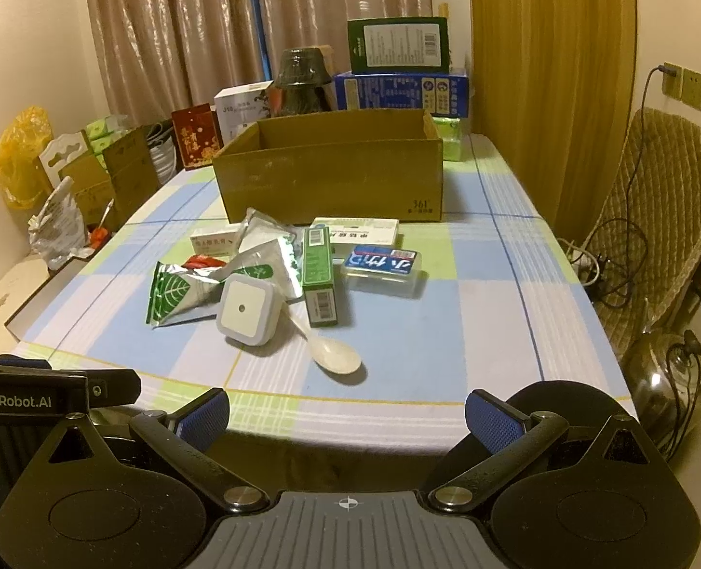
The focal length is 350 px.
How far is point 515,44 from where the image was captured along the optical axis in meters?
0.692

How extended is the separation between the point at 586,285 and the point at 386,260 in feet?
2.312

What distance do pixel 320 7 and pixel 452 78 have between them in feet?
3.793

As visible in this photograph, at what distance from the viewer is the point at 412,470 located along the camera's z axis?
262mm

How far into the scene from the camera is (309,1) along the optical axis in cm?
127.8

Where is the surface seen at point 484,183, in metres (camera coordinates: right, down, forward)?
(0.247, -0.189, 0.621)

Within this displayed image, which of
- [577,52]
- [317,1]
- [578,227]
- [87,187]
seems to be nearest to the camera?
[577,52]

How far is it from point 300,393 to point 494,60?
34.95 inches

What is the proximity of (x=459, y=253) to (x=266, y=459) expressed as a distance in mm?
338

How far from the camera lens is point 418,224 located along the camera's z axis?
52.0 centimetres

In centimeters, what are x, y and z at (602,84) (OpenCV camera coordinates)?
(69.0, -56.4, 70.0)

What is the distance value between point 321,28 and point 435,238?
1.445m

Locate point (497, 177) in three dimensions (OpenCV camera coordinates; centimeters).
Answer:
(28.5, -21.1, 64.2)

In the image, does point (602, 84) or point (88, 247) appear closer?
point (602, 84)

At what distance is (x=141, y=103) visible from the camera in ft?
5.363

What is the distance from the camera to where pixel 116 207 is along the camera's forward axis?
1191 mm

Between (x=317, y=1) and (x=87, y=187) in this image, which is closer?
(x=87, y=187)

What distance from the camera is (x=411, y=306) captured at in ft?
1.258

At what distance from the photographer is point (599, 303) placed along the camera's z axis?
0.792 m

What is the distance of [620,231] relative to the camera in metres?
0.761

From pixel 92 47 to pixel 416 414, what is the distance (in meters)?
2.425

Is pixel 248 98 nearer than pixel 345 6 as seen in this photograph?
Yes

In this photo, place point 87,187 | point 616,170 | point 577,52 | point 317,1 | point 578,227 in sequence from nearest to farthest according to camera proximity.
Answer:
point 577,52 < point 616,170 < point 578,227 < point 87,187 < point 317,1
